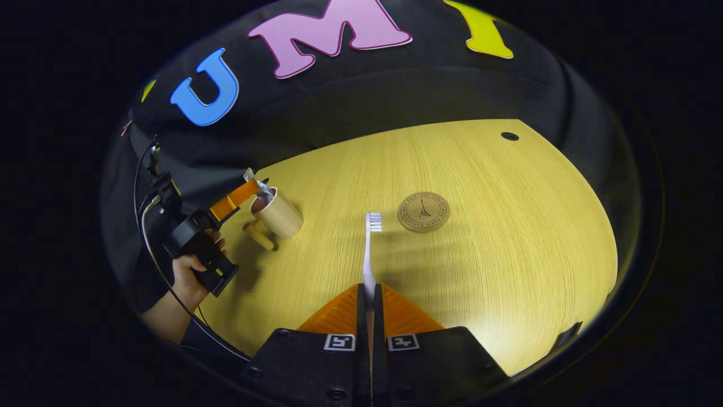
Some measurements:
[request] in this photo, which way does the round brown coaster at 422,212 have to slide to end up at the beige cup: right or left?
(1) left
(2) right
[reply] (1)
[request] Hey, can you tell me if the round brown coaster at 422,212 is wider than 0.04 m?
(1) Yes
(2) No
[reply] (1)
